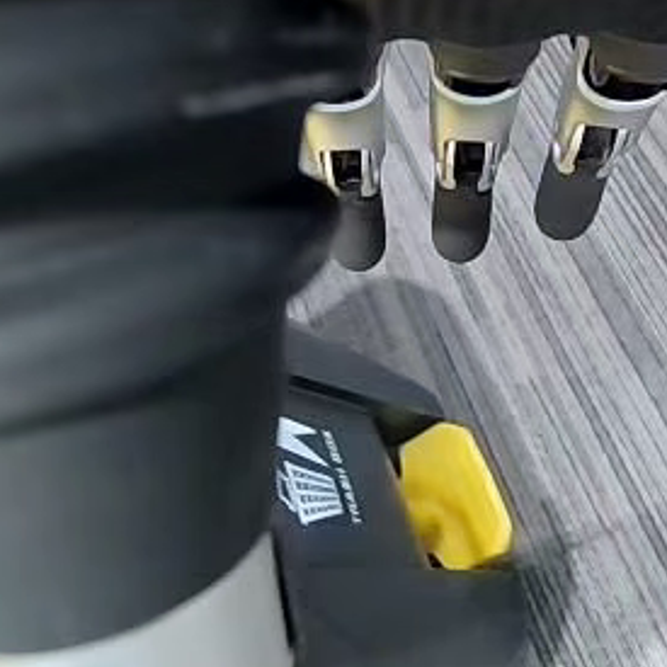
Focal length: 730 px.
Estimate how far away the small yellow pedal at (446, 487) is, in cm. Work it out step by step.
Real size ≈ 11.9 cm
Opposite edges: (422, 432), (481, 565)
Apparent size = √((481 − 422)² + (565 − 432)²) = 145 px
Distance = focal length × real size ÷ apparent size = 730 × 11.9 ÷ 145 = 59.9 cm
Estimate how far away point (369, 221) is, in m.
0.161
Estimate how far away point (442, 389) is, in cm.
69.5
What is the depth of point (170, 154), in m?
0.048
